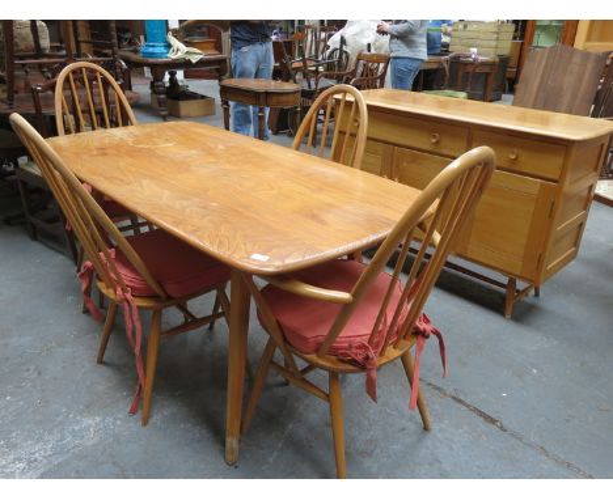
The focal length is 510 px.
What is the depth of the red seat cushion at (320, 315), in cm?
131.2
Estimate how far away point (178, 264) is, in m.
1.55
